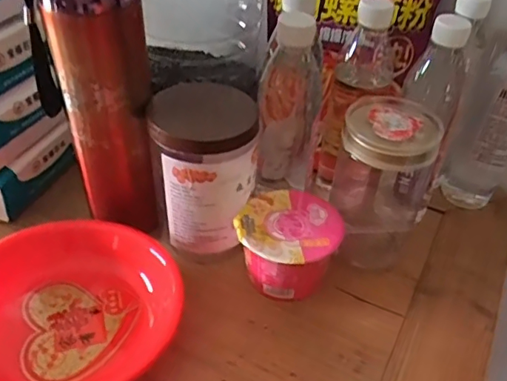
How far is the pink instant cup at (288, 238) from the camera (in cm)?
51.6
